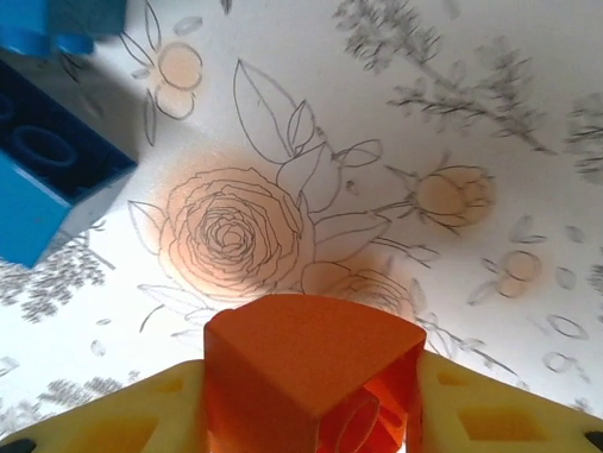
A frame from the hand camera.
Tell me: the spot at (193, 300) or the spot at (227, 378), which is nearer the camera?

spot at (227, 378)

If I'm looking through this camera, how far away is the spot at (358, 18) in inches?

4.0

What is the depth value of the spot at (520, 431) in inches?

2.8

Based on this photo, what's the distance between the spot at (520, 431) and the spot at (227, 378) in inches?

1.9

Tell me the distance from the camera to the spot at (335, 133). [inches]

4.3

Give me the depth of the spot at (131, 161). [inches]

4.5

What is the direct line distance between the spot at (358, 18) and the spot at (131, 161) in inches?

2.5

